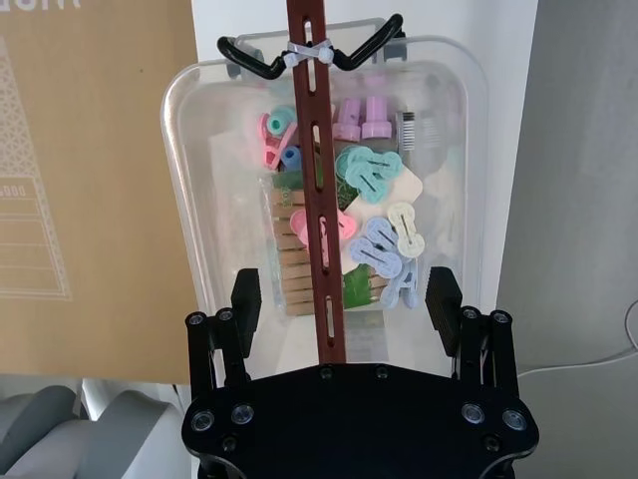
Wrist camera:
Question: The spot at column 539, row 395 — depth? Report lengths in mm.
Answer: 1111 millimeters.

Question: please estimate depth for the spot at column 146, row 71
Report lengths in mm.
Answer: 411 millimeters.

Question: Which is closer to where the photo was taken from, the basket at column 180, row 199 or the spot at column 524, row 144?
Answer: The basket at column 180, row 199.

